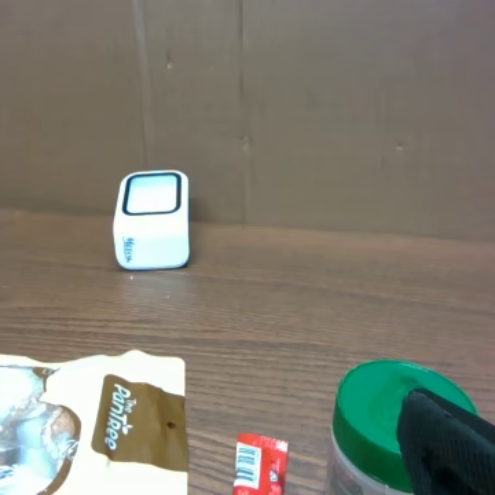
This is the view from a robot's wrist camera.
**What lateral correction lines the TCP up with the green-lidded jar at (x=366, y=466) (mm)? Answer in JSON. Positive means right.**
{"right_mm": 79}

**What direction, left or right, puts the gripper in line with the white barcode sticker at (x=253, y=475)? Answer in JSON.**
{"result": "right"}

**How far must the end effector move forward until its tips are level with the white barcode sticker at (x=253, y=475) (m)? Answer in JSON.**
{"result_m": 0.120}

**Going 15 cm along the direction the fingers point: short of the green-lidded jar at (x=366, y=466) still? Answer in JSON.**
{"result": false}

